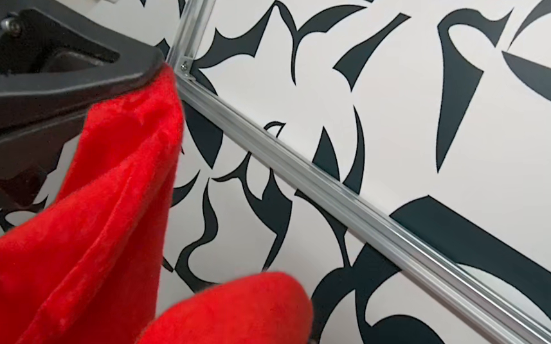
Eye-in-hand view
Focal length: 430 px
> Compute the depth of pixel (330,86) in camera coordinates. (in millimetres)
575 mm
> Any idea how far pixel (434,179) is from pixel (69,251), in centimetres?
43.6 cm
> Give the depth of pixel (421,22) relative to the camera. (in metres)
0.487 m
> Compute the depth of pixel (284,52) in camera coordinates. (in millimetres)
626 mm
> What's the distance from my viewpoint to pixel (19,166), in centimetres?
17.4 cm
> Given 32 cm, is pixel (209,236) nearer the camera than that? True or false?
false
